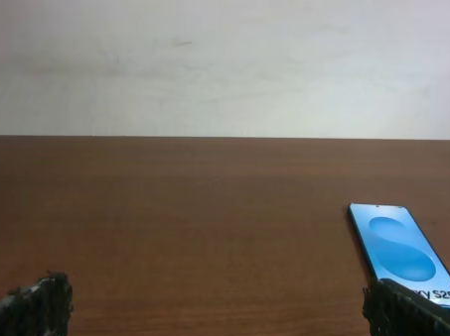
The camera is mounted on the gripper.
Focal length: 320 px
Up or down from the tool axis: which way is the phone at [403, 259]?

Down.

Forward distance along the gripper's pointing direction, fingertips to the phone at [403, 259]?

Approx. 0.20 metres.

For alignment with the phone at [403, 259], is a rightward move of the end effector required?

Yep.

